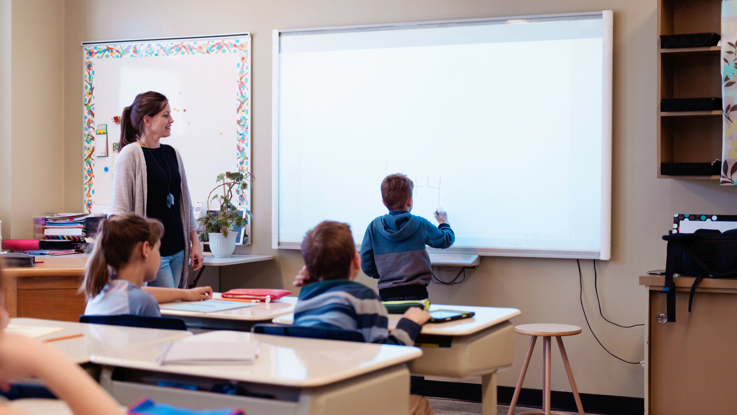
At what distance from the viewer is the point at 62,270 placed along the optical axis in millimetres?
3055

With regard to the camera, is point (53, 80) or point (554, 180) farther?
point (53, 80)

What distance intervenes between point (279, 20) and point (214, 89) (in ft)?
1.96

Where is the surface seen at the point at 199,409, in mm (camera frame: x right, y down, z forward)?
(-351, 418, 1347)

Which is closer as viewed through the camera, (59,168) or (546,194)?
(546,194)

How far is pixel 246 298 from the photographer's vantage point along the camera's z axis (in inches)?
101

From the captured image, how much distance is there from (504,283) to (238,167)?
177 cm

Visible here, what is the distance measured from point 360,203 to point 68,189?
2089 mm

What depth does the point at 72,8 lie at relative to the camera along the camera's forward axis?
4449 millimetres

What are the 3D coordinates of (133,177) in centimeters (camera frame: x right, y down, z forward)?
(-105, -13, 289)

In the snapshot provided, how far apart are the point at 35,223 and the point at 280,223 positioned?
5.34 ft

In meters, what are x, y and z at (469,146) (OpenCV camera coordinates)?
(0.57, -0.34, 3.67)

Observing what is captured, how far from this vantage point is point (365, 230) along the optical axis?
12.5 feet

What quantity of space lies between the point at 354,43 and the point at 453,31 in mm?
595

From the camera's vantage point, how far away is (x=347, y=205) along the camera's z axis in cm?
389

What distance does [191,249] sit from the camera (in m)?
3.12

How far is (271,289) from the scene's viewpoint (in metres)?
2.73

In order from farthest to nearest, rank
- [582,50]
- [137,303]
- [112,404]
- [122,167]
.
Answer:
[582,50], [122,167], [137,303], [112,404]

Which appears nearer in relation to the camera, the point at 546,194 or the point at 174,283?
the point at 174,283

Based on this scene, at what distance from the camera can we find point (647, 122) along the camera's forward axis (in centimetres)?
338

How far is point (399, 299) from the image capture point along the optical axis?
2.97 m

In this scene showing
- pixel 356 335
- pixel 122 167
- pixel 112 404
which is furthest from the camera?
pixel 122 167

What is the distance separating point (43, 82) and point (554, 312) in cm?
355
